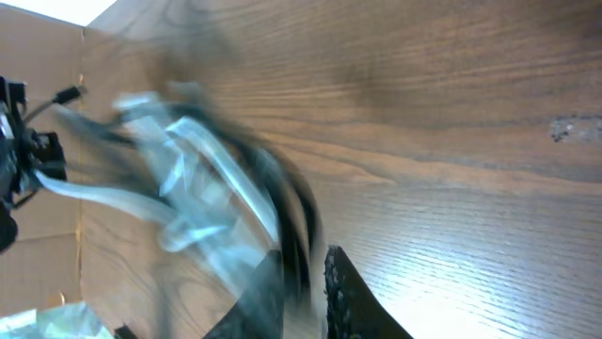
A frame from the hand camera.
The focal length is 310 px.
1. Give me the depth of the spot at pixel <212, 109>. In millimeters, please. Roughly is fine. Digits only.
437
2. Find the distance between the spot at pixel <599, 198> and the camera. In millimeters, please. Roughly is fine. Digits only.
174
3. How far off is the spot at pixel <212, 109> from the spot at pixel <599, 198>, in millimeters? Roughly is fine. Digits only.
409
